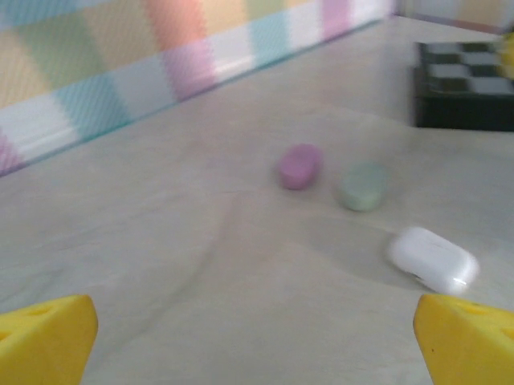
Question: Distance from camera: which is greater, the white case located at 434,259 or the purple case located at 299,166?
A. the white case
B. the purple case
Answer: B

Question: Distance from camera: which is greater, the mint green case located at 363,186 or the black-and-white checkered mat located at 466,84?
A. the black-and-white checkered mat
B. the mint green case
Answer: A

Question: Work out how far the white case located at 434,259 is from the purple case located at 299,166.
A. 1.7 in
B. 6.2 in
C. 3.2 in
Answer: B

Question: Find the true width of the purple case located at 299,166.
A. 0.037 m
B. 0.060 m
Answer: B

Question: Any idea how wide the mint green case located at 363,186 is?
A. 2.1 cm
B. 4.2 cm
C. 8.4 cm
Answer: B

